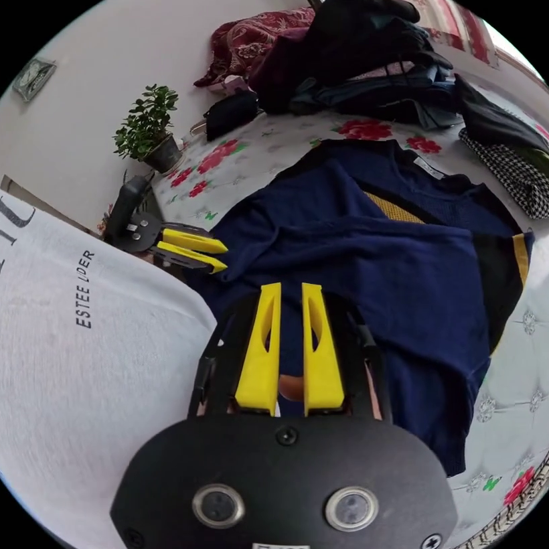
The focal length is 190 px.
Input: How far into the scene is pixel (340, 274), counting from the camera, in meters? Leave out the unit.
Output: 0.316
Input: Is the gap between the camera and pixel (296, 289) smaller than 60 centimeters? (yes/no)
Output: yes
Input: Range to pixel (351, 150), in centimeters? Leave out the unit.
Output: 46.4
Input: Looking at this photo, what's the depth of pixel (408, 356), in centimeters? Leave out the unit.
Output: 21.2
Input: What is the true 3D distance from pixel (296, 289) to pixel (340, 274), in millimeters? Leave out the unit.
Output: 84
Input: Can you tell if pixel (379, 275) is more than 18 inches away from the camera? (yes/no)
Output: no
